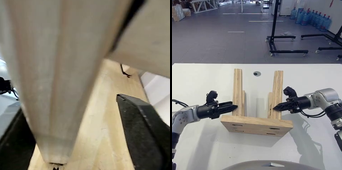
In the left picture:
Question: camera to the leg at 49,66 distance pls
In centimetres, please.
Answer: Its depth is about 4.2 cm.

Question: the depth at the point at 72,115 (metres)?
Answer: 0.060 m.

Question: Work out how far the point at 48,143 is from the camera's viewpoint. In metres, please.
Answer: It's about 0.075 m away.

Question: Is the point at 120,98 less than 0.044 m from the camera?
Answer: No

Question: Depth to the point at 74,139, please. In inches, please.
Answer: The point at 74,139 sits about 3.0 in away.

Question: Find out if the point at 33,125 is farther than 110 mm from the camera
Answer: No

